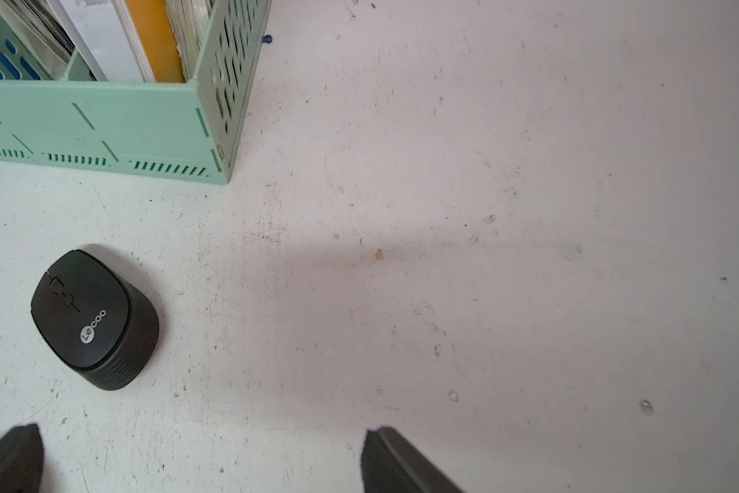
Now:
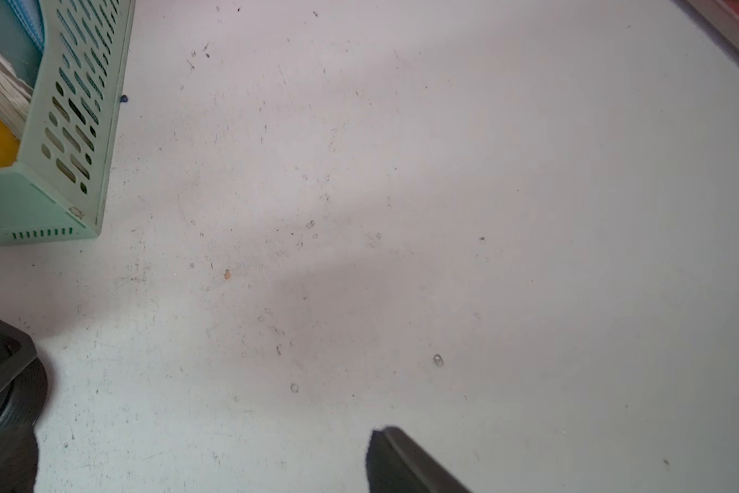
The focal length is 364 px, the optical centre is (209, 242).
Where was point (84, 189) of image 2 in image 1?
[226, 128]
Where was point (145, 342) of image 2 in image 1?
[274, 307]
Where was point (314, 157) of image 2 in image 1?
[501, 143]
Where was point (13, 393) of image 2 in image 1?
[134, 329]
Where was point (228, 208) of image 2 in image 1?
[385, 182]
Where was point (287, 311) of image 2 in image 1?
[451, 310]
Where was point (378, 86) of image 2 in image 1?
[595, 73]
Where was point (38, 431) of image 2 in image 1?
[145, 375]
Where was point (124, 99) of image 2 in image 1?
[268, 40]
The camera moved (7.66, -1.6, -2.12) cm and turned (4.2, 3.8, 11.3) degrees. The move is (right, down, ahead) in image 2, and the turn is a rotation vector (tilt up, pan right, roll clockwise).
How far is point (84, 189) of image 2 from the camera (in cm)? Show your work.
In image 1: (226, 128)
Lens distortion: small, but non-square pixels can throw off triangulation
Estimated depth ≈ 27.5 cm
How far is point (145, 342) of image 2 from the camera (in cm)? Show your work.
In image 1: (274, 307)
Lens distortion: small
With the camera's turn undone = (274, 307) rotated by (-4.2, -3.8, -11.3) degrees = (264, 322)
Disparity in x = 264 − 145 = 119 px
Pixels from centre = 264 − 209 = 55 px
Depth = (focal length × move right − pixels from centre × move ahead) / disparity = (364 × 7.66 − 55 × (-2.12)) / 119 = (2788.24 − (-116.6)) / 119 = 2904.84 / 119 = 24.4 cm
